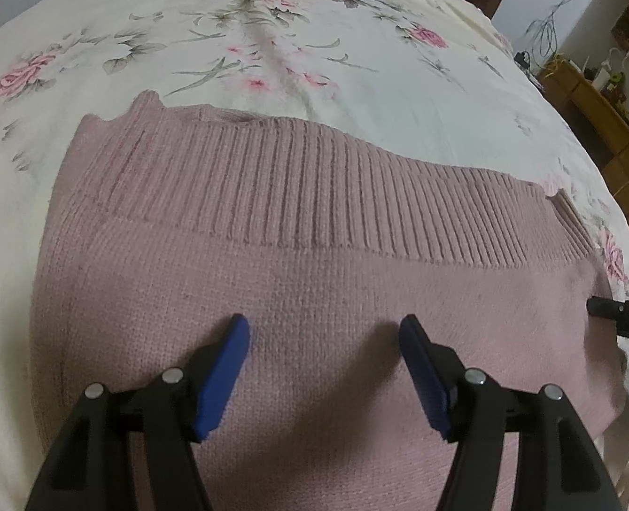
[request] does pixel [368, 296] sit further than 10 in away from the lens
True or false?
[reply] False.
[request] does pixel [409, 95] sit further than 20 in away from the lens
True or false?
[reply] False.
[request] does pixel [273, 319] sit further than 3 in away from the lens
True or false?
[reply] True.
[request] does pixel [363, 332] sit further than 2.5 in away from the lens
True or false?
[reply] True.
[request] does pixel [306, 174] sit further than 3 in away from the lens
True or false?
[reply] True.
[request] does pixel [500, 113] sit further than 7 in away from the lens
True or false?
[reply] True.
